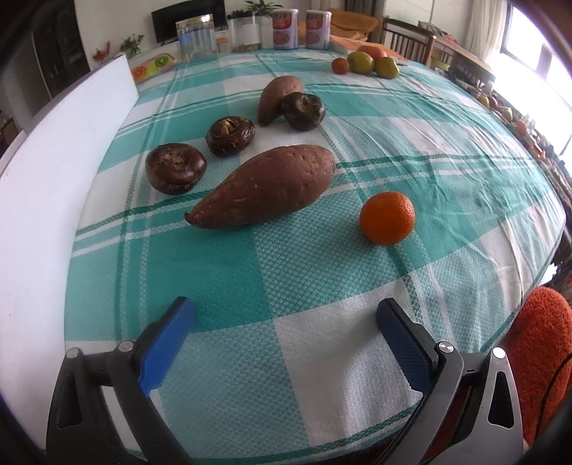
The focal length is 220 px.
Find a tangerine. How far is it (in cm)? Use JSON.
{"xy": [387, 217], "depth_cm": 11.0}
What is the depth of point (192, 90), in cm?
26.3
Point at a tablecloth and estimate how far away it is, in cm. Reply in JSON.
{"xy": [446, 150], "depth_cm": 19.0}
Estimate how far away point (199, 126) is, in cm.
20.0
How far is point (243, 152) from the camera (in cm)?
17.3
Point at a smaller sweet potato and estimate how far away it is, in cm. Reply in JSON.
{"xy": [277, 98], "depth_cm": 18.2}
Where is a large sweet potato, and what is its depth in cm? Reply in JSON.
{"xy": [266, 186], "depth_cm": 11.4}
